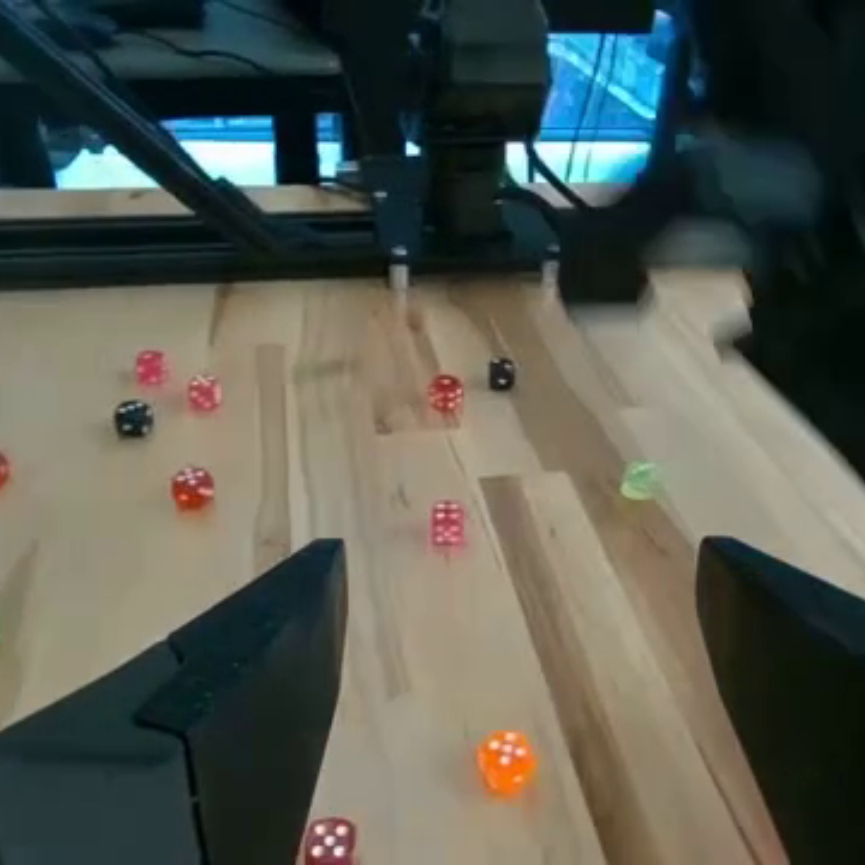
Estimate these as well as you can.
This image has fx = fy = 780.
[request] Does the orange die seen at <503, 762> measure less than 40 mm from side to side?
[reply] Yes
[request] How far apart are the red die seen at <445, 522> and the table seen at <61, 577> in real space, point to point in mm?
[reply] The distance is about 155 mm.
